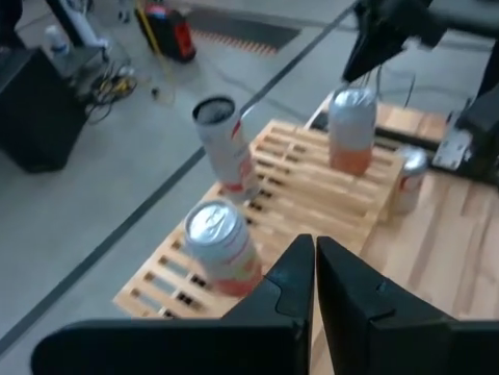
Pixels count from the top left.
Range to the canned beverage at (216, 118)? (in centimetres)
About 40.1 cm from the camera.
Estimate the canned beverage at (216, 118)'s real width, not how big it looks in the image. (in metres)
It measures about 0.053 m.
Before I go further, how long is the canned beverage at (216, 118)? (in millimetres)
I make the canned beverage at (216, 118) about 154 mm.
